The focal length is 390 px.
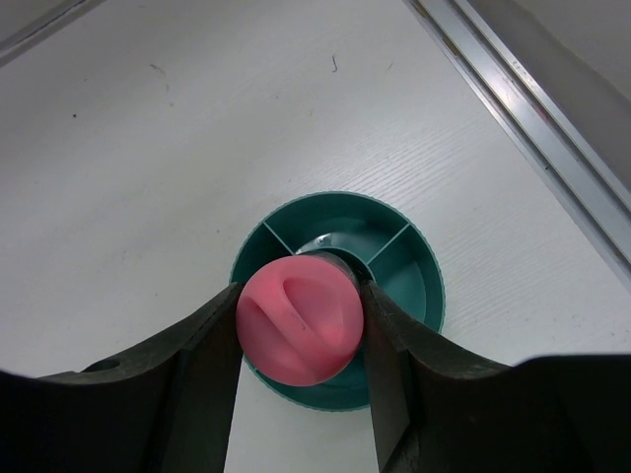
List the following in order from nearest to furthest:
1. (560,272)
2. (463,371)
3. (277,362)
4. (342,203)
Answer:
(463,371) → (277,362) → (342,203) → (560,272)

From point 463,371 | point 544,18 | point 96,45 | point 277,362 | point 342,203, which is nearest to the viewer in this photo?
point 463,371

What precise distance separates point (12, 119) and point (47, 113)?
0.151 ft

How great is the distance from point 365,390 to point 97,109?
1.338 feet

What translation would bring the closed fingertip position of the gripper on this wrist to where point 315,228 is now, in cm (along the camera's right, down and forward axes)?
(0.4, -2.9, 17.3)

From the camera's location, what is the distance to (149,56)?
43.4cm

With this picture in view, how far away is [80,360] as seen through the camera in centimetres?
38.2

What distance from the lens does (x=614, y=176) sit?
1.147 feet

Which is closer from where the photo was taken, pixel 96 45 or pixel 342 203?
pixel 342 203

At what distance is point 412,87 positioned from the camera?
382mm

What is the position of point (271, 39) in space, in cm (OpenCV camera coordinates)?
(-4.9, -21.4, 41.4)

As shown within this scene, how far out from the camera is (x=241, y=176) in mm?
391

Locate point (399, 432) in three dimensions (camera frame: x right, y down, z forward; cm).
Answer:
(1.6, 3.8, 7.6)

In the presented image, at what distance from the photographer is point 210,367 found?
95 mm

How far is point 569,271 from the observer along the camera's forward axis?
0.332 m

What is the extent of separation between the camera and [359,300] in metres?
0.134

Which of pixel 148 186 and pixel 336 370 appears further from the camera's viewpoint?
pixel 148 186

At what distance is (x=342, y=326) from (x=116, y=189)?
36.6cm

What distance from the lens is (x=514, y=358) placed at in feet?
1.071

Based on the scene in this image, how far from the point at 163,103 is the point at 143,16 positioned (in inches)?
4.68

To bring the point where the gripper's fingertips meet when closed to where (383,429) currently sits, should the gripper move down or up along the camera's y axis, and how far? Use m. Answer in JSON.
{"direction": "down", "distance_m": 0.028}

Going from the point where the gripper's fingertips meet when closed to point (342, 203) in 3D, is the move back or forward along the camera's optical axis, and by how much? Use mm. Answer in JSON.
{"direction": "forward", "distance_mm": 138}

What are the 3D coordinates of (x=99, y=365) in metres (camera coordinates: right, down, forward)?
(-0.043, 0.025, 0.077)

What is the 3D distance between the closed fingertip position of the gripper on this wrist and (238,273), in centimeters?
14.1

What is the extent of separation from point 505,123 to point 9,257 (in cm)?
52.8

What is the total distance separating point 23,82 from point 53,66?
42mm
